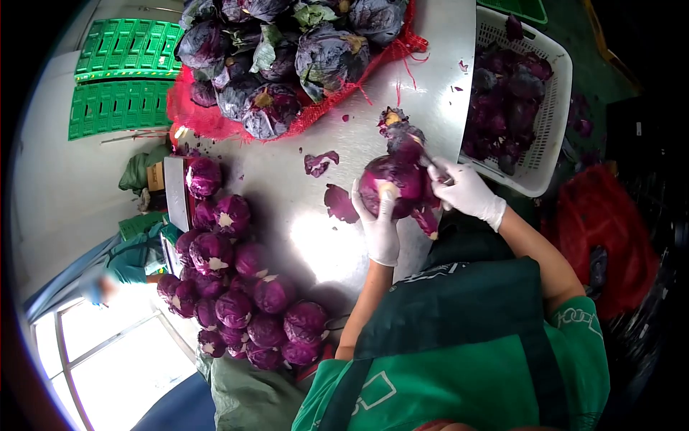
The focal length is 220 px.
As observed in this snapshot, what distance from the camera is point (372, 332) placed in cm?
25.6

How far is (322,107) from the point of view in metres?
0.387

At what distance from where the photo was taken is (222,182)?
2.085 feet

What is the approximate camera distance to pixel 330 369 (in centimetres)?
28.0

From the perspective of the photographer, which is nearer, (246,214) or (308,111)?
(308,111)

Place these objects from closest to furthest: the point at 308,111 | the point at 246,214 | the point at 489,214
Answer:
the point at 489,214, the point at 308,111, the point at 246,214

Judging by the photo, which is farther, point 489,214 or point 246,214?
point 246,214

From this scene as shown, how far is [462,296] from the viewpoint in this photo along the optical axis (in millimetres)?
213

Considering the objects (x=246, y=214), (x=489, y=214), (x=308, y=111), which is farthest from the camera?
(x=246, y=214)

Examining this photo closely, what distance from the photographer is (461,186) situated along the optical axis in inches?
11.39

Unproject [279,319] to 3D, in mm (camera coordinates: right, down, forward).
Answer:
(-194, 280, 540)

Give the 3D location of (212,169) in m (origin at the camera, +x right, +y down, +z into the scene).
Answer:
(-0.410, -0.143, 0.553)

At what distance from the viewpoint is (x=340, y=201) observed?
416 mm

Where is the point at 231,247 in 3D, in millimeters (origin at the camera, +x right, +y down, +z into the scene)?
(-321, 81, 533)

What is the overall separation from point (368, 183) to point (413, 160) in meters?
0.101

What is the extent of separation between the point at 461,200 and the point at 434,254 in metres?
0.164

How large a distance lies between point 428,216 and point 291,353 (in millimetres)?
512

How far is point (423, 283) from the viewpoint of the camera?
26.8 centimetres

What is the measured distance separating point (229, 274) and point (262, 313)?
0.180 meters

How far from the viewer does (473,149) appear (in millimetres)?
728

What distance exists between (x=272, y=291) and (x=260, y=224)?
20.3 cm

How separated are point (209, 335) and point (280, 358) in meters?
0.223
